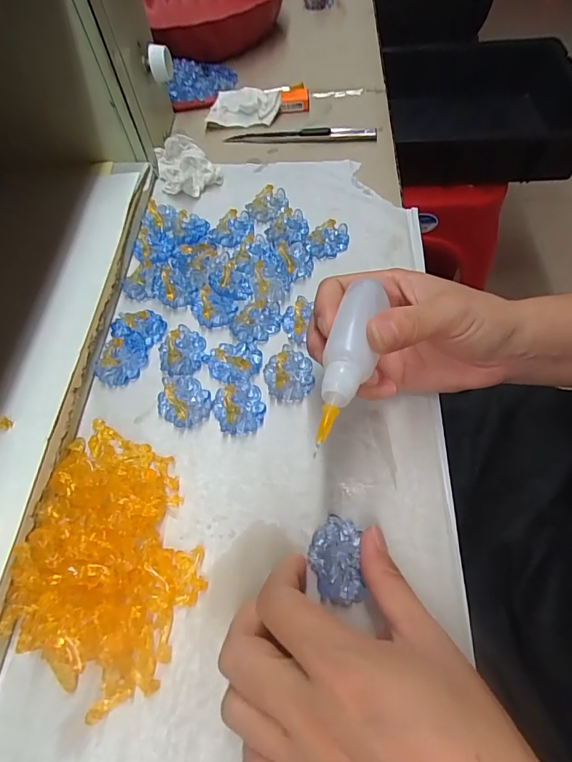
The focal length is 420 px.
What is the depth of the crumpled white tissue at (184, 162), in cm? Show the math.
Edge pixels: (158, 168), (220, 169)
Real size ≈ 5.5 cm
Size in the image = sqrt((220 - 158)^2 + (169 - 168)^2) = 62 px
Depth = focal length * real size / size in the image = 420 * 5.5 / 62 = 37.3 cm
